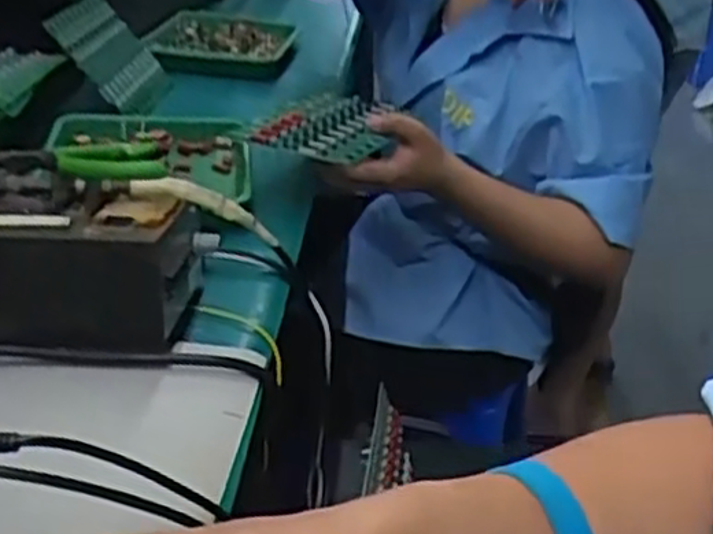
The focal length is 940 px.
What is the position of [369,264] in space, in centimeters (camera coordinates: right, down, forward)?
(1.5, -0.2, 103.5)

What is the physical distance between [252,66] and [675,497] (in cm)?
83.0

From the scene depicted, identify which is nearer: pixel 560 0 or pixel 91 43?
pixel 560 0

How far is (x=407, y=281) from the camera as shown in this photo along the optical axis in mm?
1020

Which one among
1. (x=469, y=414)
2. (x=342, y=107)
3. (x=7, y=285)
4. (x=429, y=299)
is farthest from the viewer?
(x=469, y=414)

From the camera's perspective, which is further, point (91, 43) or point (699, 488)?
point (91, 43)

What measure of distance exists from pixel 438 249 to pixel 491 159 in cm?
13.4

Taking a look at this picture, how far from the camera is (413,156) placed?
80.1 centimetres

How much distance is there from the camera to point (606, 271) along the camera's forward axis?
0.92m

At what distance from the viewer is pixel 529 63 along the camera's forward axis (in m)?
0.87

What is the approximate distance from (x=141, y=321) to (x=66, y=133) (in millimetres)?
368

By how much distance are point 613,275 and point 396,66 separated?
320 millimetres

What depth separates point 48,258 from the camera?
0.54 meters

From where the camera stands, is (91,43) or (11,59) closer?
(11,59)

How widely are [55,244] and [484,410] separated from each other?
689 millimetres

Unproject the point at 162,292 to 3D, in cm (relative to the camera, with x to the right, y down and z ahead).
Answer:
(-10.8, 1.5, 54.4)

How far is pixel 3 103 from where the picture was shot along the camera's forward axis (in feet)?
2.52

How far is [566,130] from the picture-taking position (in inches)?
34.69

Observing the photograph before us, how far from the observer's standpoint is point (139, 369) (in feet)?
1.78

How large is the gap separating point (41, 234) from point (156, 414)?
0.382ft

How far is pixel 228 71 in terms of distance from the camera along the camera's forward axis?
1085mm

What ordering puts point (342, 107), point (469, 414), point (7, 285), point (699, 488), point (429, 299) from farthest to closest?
point (469, 414) > point (429, 299) > point (342, 107) > point (7, 285) > point (699, 488)

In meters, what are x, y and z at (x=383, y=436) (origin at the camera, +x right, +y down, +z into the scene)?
(0.022, 0.137, 0.750)
